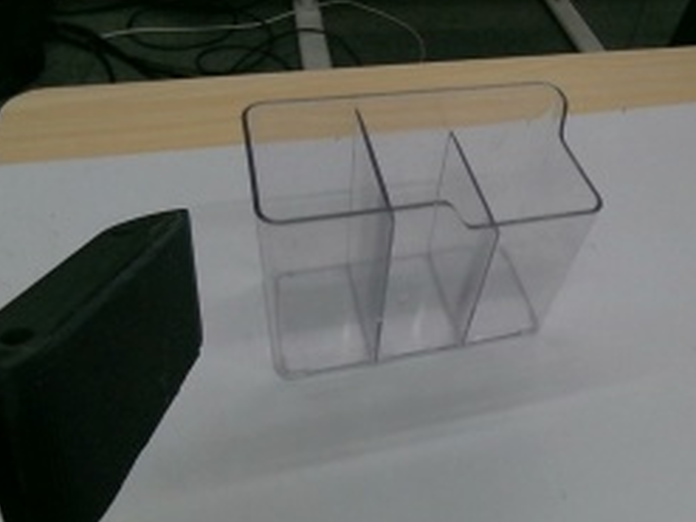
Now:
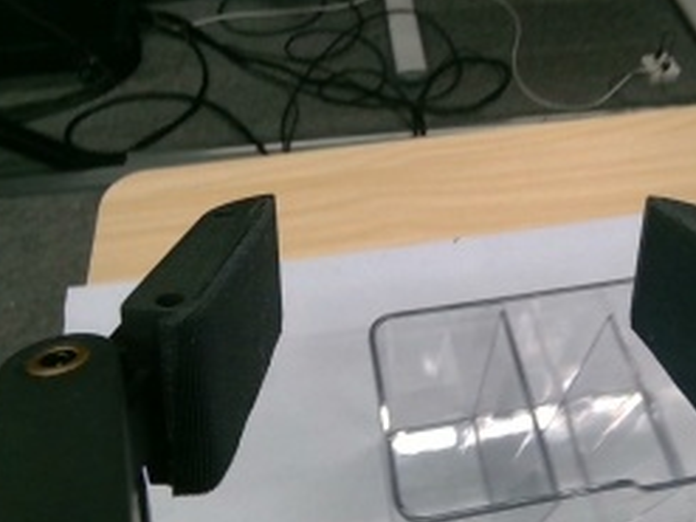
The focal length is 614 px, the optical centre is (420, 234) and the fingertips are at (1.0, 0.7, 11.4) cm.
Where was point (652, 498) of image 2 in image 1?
[475, 243]
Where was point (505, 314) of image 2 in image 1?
[360, 113]
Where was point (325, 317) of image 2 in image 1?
[216, 190]
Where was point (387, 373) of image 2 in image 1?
[257, 156]
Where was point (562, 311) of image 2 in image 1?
[409, 117]
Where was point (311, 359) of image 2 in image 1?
[203, 222]
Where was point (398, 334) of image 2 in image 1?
[267, 117]
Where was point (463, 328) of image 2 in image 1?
[325, 124]
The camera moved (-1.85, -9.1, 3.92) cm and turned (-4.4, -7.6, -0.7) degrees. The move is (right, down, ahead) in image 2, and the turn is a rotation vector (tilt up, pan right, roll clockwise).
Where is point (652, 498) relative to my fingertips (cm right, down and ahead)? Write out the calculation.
Same point in image 1: (475, 243)
Lens distortion: small
With the camera's turn undone = (475, 243) rotated by (4.4, 7.6, 0.7) degrees = (559, 197)
Parallax in y = 197 - 498 = -301 px
Pixels from centre = 197 - 234 = -37 px
Depth = (focal length * move down - pixels from centre * move ahead) / parallax = (614 * (-9.1) - (-37) * 3.92) / (-301) = (-5587.4 - (-145.04)) / (-301) = -5442.36 / (-301) = 18.1 cm
Right of the camera = (x - centre x) * depth / focal length = (652 - 420) * 18.1 / 614 = 6.8 cm
Down from the camera = (y - centre y) * depth / focal length = (498 - 234) * 18.1 / 614 = 7.8 cm
Offset = (right, down, depth) - fingertips = (6.8, 7.8, 18.1) - (1.0, 0.7, 11.4) = (5.8, 7.1, 6.7) cm
Would the fingertips close on that exact spot? no
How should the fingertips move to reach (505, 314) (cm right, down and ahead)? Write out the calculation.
Same point in image 1: (360, 113)
Lens distortion: small
With the camera's turn undone = (360, 113) rotated by (4.4, 7.6, 0.7) degrees = (443, 63)
Parallax in y = 63 - 314 = -251 px
Pixels from centre = 63 - 234 = -171 px
Depth = (focal length * move down - pixels from centre * move ahead) / parallax = (614 * (-9.1) - (-171) * 3.92) / (-251) = (-5587.4 - (-670.32)) / (-251) = -4917.08 / (-251) = 19.6 cm
Right of the camera = (x - centre x) * depth / focal length = (505 - 420) * 19.6 / 614 = 2.7 cm
Down from the camera = (y - centre y) * depth / focal length = (314 - 234) * 19.6 / 614 = 2.6 cm
Offset = (right, down, depth) - fingertips = (2.7, 2.6, 19.6) - (1.0, 0.7, 11.4) = (1.7, 1.9, 8.2) cm
Would the fingertips close on that exact spot? no
